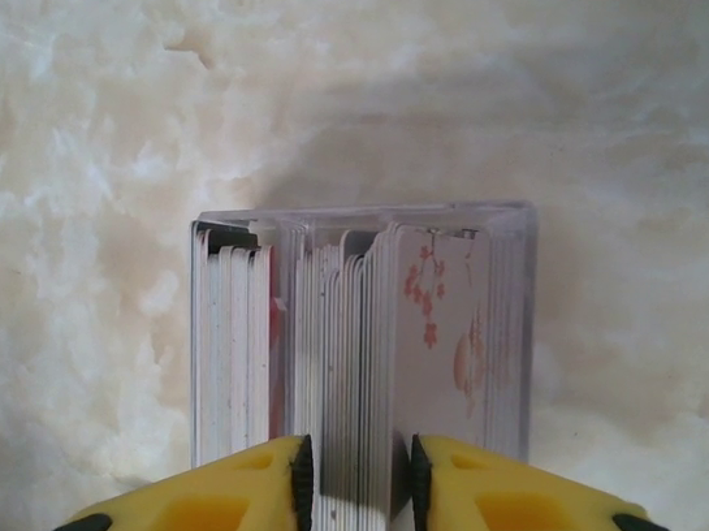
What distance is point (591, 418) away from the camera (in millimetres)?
151

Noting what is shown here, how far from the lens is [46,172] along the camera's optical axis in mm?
255

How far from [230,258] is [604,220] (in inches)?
4.23

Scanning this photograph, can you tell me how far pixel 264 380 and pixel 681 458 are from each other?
0.118m

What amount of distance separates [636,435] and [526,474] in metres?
0.095

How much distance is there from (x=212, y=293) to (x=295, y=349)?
0.095ft

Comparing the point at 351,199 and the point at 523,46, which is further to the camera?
the point at 351,199

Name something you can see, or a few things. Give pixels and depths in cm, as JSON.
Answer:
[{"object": "credit cards", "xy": [359, 340], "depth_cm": 11.4}]

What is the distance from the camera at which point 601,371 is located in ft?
0.492

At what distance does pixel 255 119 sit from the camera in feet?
0.657

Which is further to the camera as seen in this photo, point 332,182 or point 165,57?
point 165,57

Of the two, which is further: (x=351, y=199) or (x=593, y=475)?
(x=351, y=199)

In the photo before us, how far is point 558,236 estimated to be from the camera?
15.4cm

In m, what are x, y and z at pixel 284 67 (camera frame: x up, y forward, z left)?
(0.075, 0.194, 0.027)

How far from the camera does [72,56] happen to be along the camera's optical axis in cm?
24.5

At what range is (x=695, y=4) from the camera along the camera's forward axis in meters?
0.138

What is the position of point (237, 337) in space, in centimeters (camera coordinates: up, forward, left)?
(-1.9, 13.5, 3.1)

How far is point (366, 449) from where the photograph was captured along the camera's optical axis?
11.3 cm
